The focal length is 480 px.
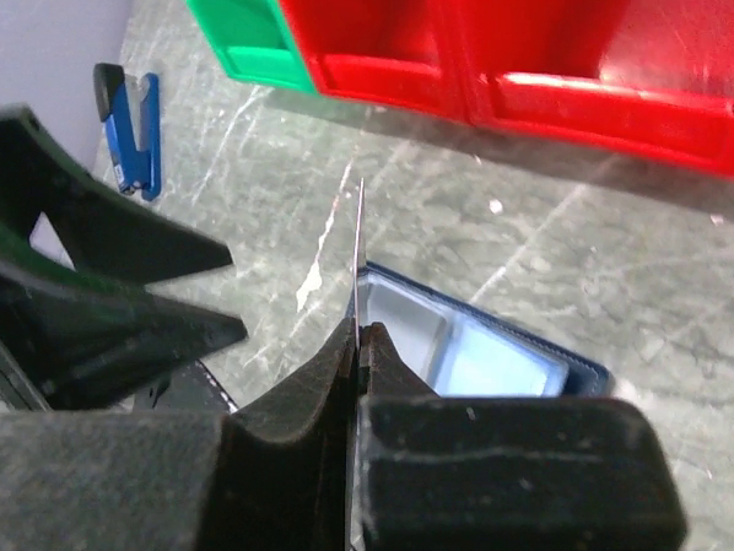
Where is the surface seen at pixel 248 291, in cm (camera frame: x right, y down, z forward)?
(-9.7, 1.3, 40.0)

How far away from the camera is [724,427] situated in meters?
0.177

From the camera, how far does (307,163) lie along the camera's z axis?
0.360 meters

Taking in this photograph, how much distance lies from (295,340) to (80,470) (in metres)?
0.322

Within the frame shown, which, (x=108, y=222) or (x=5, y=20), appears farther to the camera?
(x=5, y=20)

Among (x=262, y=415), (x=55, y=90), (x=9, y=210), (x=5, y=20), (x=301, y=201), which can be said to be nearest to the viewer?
(x=262, y=415)

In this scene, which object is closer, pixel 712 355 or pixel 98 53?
pixel 712 355

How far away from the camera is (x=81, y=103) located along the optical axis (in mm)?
656

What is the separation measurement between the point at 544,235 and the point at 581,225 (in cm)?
1.8

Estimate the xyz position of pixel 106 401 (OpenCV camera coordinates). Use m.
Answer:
(-0.111, 0.054, 0.207)

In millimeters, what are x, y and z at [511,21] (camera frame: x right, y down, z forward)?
(62, -109, 202)

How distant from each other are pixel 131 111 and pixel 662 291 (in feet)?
1.784

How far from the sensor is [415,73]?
234 mm

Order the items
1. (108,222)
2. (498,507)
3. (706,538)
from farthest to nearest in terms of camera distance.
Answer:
1. (108,222)
2. (706,538)
3. (498,507)

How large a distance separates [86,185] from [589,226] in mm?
240

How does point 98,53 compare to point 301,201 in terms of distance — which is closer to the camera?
point 301,201

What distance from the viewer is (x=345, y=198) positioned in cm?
32.9

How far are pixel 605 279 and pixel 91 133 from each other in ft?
2.311

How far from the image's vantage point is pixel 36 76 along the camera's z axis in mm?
615

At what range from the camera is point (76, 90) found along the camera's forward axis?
64.6 cm

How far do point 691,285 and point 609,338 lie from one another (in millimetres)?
39

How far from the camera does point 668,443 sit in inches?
7.43

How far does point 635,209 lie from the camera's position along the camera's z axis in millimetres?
204
